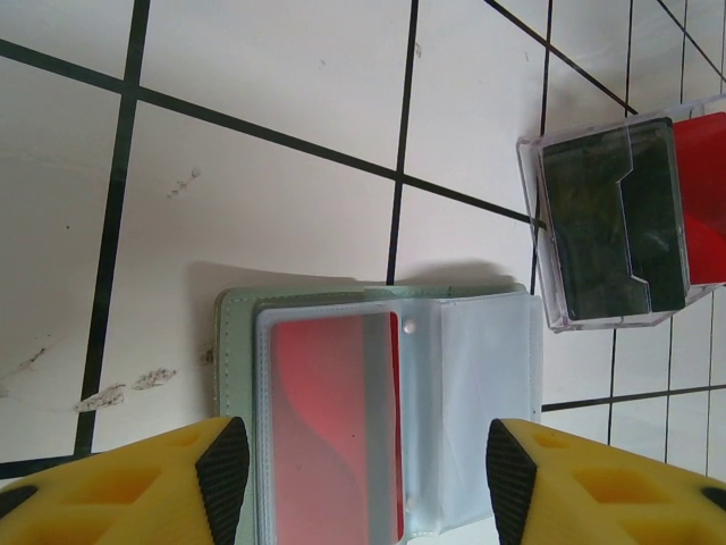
Query: Measured from the camera, is the open grey-green card holder located at (236, 342) farther than the spot at (218, 419)? Yes or no?
Result: Yes
Query: Length of the straight line joining the open grey-green card holder located at (236, 342) and the spot at (276, 386)? Roughly is fine. Reply in plain English.
Result: About 19 mm.
Query: Need the farther of the spot at (242, 357) and the spot at (28, 447) from the camera. Reply in plain English.
Result: It's the spot at (242, 357).
